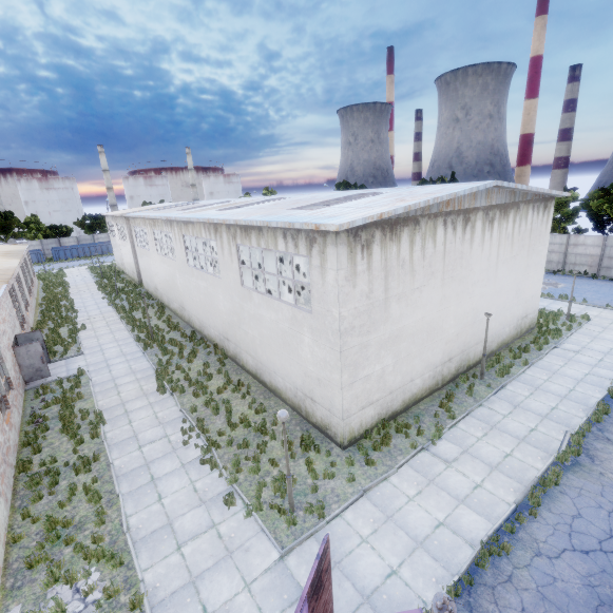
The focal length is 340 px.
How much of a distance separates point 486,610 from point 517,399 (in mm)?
9104

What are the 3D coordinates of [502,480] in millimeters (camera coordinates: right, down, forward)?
(6177, 5465, 10698)

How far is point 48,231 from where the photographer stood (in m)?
70.0

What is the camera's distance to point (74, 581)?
861cm

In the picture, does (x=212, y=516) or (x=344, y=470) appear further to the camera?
(x=344, y=470)

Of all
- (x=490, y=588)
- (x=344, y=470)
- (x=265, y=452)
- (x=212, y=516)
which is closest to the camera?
(x=490, y=588)

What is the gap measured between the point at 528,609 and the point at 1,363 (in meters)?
20.7

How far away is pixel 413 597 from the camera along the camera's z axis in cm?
785

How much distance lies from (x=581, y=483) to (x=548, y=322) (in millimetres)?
13728

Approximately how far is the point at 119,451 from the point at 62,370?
32.7 ft

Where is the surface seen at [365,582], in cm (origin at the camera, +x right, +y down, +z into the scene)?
(142, 661, 820)

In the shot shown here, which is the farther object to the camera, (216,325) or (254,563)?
(216,325)

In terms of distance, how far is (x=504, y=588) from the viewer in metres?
7.91

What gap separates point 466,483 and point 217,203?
2639 centimetres

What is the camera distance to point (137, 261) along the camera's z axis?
127 ft

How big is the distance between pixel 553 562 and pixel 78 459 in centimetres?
1521

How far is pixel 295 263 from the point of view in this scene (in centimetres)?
4113

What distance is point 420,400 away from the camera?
14.8 meters

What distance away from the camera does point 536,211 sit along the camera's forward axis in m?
17.7

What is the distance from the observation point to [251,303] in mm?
15700

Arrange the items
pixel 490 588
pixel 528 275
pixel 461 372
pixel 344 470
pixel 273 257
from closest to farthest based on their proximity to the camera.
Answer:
pixel 490 588 < pixel 344 470 < pixel 461 372 < pixel 528 275 < pixel 273 257

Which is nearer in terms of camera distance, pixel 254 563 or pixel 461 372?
pixel 254 563

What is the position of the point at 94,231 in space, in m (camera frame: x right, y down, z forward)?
(-44.82, -15.92, 71.31)
